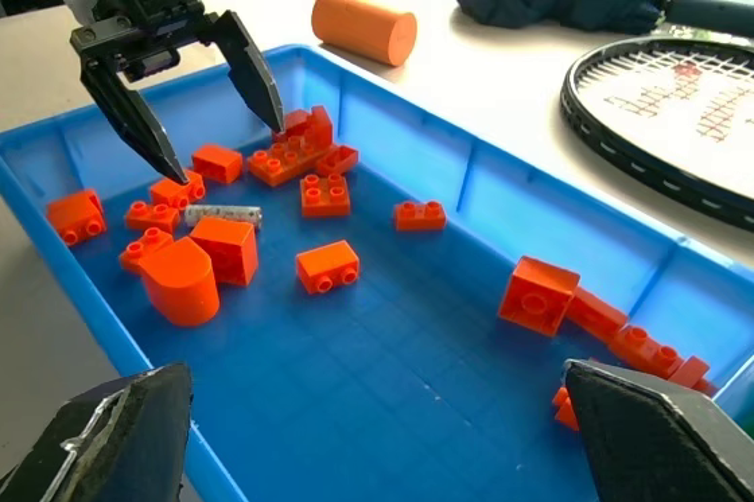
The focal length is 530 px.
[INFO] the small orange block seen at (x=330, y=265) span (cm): 3.3
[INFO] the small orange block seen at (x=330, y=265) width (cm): 2.3
